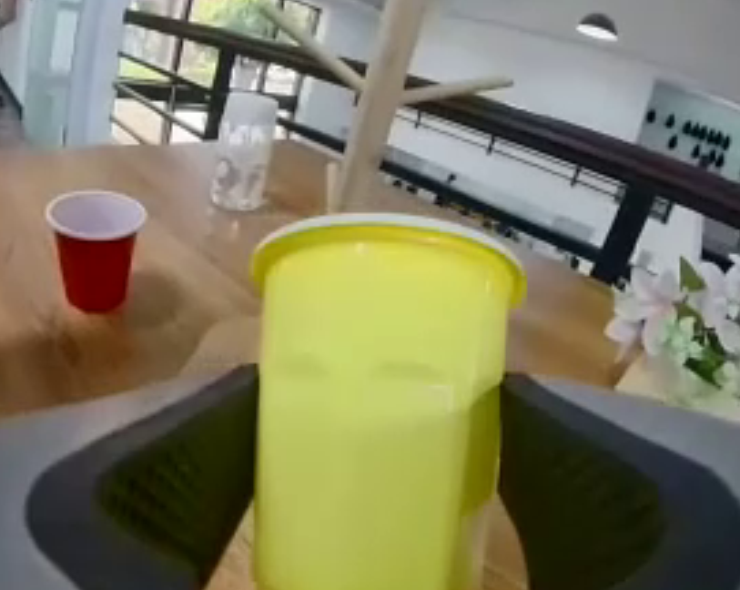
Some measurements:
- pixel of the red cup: 94,247
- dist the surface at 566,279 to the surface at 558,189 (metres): 6.26
